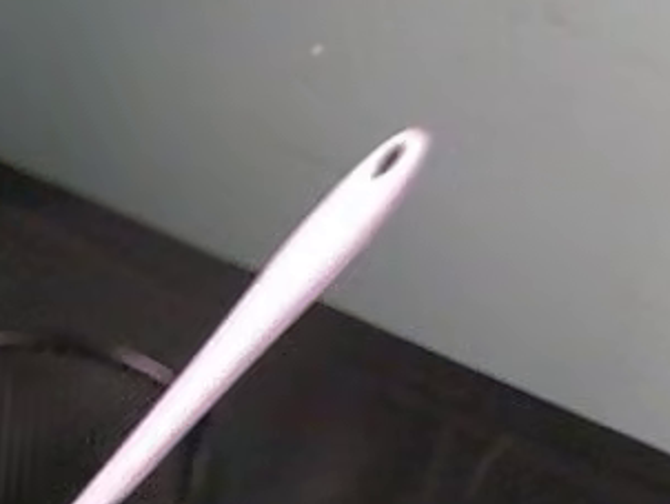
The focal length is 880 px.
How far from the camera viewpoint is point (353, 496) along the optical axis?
35.9 centimetres

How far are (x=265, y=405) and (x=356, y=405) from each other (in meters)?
0.041

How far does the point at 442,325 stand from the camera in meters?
0.805

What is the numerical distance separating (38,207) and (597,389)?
497 mm

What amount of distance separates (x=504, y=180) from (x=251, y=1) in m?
0.267

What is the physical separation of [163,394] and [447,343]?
0.597 meters

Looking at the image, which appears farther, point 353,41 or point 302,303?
point 353,41

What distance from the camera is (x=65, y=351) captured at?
0.239 meters

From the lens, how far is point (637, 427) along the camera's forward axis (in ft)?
2.485

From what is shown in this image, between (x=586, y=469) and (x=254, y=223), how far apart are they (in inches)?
20.23

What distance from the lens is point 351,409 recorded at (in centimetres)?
40.3

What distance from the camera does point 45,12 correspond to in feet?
2.850

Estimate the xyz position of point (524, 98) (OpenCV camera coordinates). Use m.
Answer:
(0.154, -0.125, 0.695)

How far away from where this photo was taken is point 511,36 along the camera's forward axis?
0.682 meters

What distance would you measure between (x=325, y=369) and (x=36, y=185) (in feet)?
0.673

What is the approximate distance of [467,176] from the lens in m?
0.742

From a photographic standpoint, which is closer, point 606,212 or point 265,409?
point 265,409

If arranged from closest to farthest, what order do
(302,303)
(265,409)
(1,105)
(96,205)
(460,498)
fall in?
1. (302,303)
2. (460,498)
3. (265,409)
4. (96,205)
5. (1,105)

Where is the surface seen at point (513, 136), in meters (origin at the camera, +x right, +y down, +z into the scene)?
(0.148, -0.096, 0.711)

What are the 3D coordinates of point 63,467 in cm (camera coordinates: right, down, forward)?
(-7.3, 5.9, 25.4)

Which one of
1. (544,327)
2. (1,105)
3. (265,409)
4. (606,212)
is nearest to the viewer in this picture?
(265,409)

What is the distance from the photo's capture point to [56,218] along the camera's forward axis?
490mm

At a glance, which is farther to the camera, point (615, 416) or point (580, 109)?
point (615, 416)
